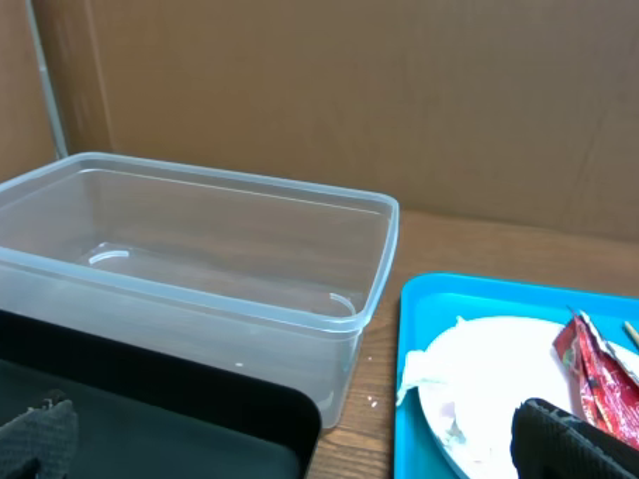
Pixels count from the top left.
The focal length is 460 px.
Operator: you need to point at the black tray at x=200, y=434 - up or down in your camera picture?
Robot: down
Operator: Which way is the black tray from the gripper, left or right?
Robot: left
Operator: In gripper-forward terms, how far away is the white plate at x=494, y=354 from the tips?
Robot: approximately 20.8 cm
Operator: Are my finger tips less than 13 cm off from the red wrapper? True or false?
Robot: false
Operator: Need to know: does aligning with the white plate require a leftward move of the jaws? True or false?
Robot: false
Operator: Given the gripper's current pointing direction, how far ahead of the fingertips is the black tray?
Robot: approximately 13.6 cm
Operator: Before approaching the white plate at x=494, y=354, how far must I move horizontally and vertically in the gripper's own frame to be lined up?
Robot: 15.0 cm right, then 14.8 cm down
